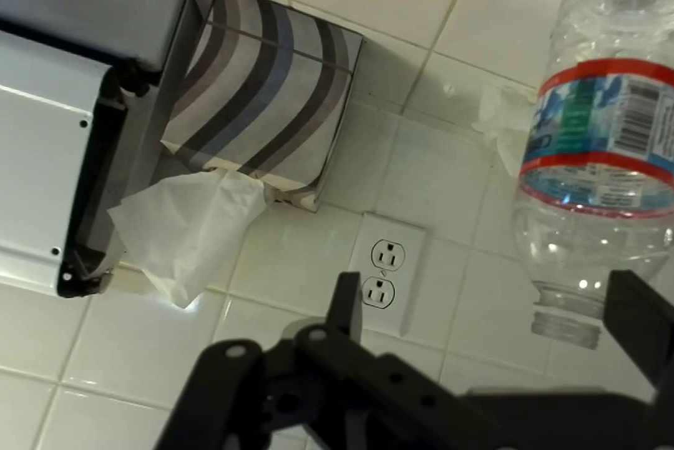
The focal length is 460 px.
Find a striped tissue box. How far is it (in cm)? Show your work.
Location: (261, 105)
Opposite edges: (188, 71), (339, 122)
Size in pixels = √((339 - 188)² + (122 - 71)²) = 159 px
True size ≈ 11.7 cm
Distance = focal length × true size / size in pixels = 460 × 11.7 / 159 = 33.8 cm
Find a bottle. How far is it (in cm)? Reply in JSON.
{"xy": [615, 125], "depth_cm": 15.9}
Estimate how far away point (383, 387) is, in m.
0.088
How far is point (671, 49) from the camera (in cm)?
16.3
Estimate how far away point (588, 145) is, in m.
0.162
